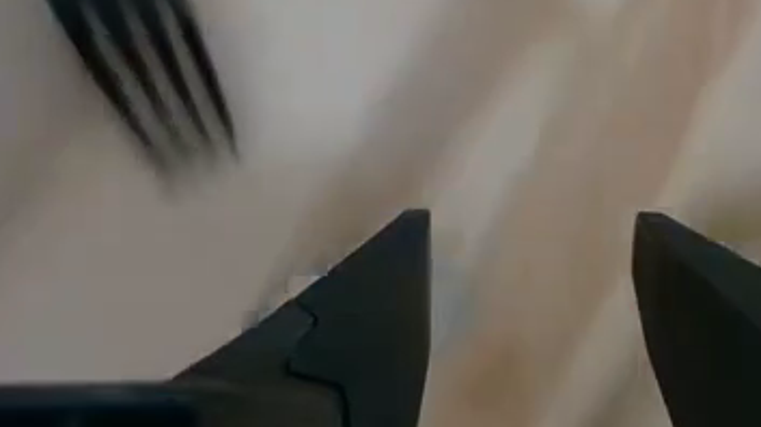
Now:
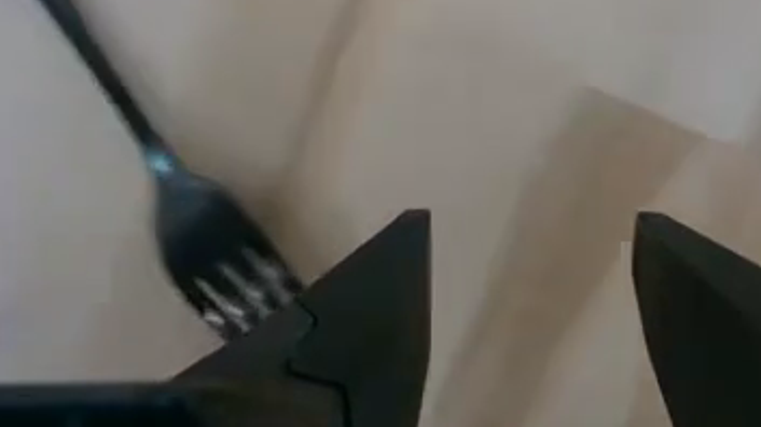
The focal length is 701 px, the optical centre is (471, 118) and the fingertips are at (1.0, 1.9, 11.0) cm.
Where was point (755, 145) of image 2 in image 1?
[619, 14]
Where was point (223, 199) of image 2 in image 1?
out of view
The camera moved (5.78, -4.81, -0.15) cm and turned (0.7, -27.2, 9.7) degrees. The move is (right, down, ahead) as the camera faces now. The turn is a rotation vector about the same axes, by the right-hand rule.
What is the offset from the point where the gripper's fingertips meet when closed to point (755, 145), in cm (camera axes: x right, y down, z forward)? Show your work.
In image 1: (619, 14)
Lens distortion: small
Without the rotation = (619, 14) rotated by (-0.7, 27.2, -9.7) degrees = (1011, -65)
Shift in x = 1011 − 755 = 256 px
Pixels from centre = 1011 − 471 = 540 px
Depth = (focal length × move right − pixels from centre × move ahead) ÷ shift = (701 × 5.78 − 540 × (-0.15)) ÷ 256 = (4051.78 − (-81)) ÷ 256 = 4132.78 ÷ 256 = 16.1 cm
Right of the camera = (x − centre x) × depth ÷ focal length = (755 − 471) × 16.1 ÷ 701 = 6.5 cm
Down from the camera = (y − centre y) × depth ÷ focal length = (145 − 118) × 16.1 ÷ 701 = 0.6 cm
From the fingertips = (right, down, depth) − fingertips = (6.5, 0.6, 16.1) − (1.0, 1.9, 11.0) = (5.5, -1.3, 5.1) cm
Would closing now pinch that exact spot? no
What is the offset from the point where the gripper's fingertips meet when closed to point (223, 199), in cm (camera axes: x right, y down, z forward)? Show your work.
In image 1: out of view, so can't triangulate
Estimated depth ≈ 16.5 cm
Right of the camera = (x − centre x) × depth ÷ focal length = (223 − 471) × 16.5 ÷ 701 = -5.8 cm
Down from the camera = (y − centre y) × depth ÷ focal length = (199 − 118) × 16.5 ÷ 701 = 1.9 cm
From the fingertips = (right, down, depth) − fingertips = (-5.8, 1.9, 16.5) − (1.0, 1.9, 11.0) = (-6.8, 0.0, 5.5) cm
Would closing now pinch that exact spot? no
